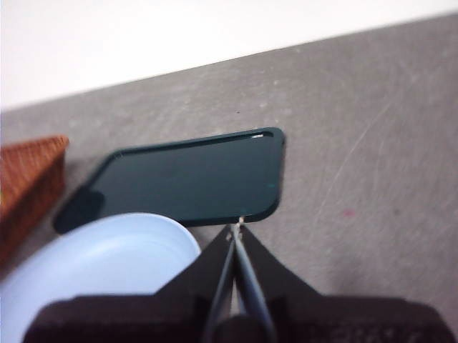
Q: Tell me whether the plate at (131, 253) is above or below the gripper axis in the wrist view, and how far. Answer in a sentence.
A: Shift 11.0 centimetres down to line up.
Q: Is the plate left or right of the robot hand? Answer in a sentence.
A: That's left.
Q: How far away along the pointing direction is the plate from the gripper fingertips? Tell me briefly.
A: Approximately 15.0 centimetres.
